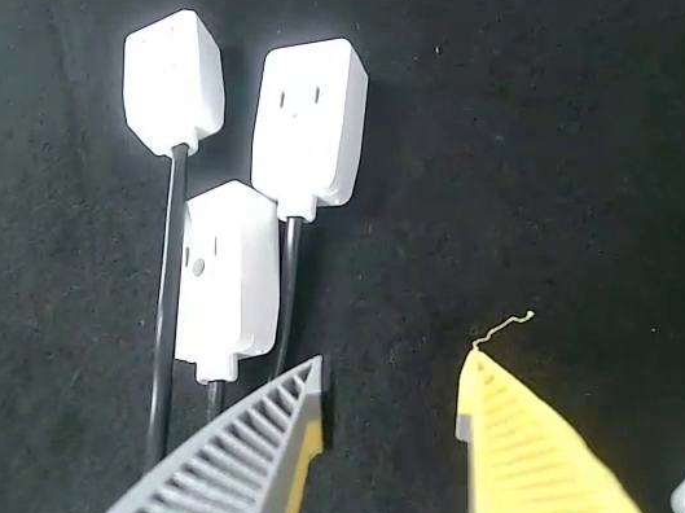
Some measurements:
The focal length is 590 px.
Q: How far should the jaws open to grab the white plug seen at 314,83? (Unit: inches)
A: 1.3
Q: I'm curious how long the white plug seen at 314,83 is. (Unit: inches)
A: 2.1
